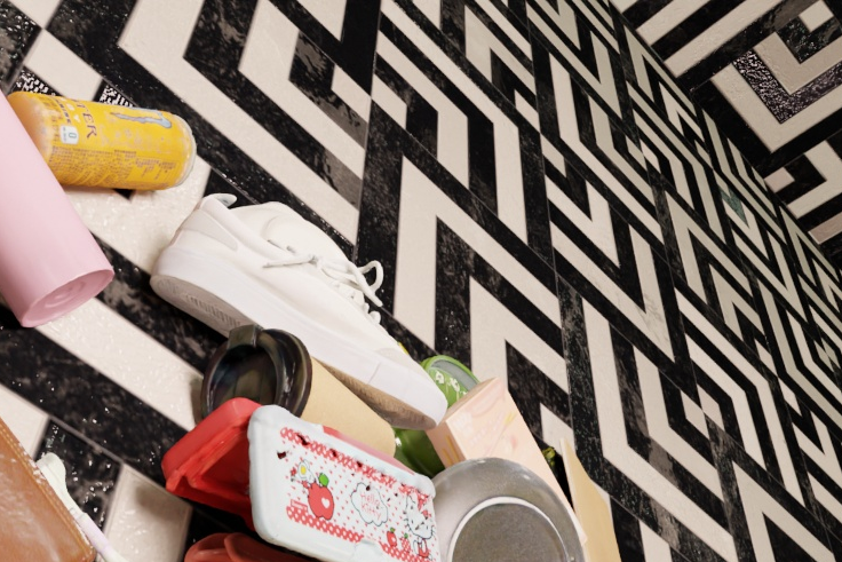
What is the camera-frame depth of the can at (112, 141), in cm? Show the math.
Edges: (17, 116), (195, 142)
Physical size parallel to the image plane ≈ 12.5 cm
Size in the image = √((195 − 17)² + (142 − 116)²) = 180 px
Focal length ≈ 1050 px
Depth = focal length × physical size ÷ size in the image = 1050 × 12.5 ÷ 180 = 72.9 cm
